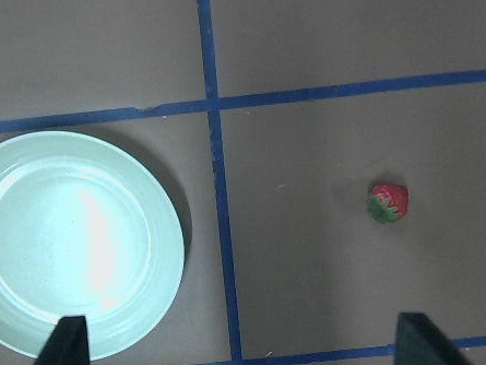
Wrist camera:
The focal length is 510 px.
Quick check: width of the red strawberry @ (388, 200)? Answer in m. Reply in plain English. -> Edge to edge, the red strawberry @ (388, 200) spans 0.031 metres.
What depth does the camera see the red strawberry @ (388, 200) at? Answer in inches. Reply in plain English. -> The red strawberry @ (388, 200) has a depth from the camera of 16.0 inches.
